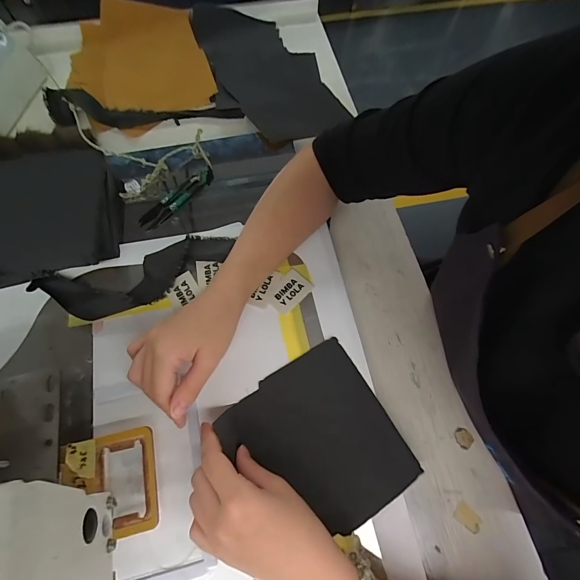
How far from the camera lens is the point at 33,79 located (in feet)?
1.561

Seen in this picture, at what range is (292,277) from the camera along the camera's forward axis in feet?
1.224

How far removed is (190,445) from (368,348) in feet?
0.683

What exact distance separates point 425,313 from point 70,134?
0.494 meters

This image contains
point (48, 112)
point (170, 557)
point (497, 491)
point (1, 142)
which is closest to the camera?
point (170, 557)

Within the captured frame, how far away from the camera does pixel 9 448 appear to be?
0.906 ft

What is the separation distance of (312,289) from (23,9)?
2.482 m

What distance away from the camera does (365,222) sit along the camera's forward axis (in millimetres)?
427

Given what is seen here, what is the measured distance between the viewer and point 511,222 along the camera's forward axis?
0.227m

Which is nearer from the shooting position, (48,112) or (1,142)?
(1,142)

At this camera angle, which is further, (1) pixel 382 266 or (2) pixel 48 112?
(2) pixel 48 112

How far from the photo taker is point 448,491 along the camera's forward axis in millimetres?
321

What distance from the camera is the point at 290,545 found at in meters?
0.227

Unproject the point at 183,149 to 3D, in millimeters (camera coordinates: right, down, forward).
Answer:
(-139, -184, 427)

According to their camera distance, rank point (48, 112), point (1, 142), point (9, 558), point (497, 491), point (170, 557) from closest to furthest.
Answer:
point (9, 558), point (170, 557), point (497, 491), point (1, 142), point (48, 112)

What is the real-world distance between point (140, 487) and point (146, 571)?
6.4 cm

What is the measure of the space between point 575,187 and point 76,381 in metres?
0.433

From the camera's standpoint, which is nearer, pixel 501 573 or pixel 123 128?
pixel 501 573

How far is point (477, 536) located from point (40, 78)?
0.789 meters

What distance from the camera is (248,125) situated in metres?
0.469

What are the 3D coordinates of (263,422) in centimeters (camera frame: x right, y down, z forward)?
(-2.6, 13.0, 32.2)

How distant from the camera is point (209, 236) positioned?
0.392 meters

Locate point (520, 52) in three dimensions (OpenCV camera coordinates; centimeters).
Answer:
(15.3, -15.8, 21.6)
